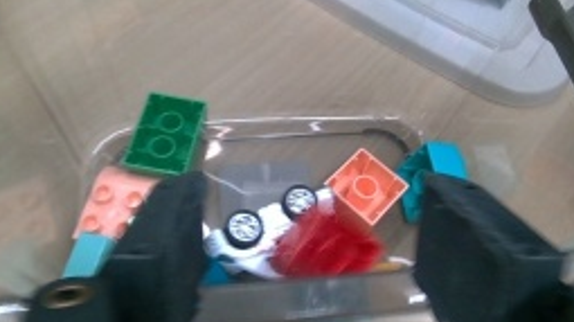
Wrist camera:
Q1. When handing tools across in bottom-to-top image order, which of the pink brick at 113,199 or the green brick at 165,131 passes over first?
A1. the pink brick

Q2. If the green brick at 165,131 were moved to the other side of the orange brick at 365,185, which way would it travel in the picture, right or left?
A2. right

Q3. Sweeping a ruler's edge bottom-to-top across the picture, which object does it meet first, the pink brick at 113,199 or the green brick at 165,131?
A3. the pink brick

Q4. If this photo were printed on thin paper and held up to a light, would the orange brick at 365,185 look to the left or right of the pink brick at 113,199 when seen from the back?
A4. left

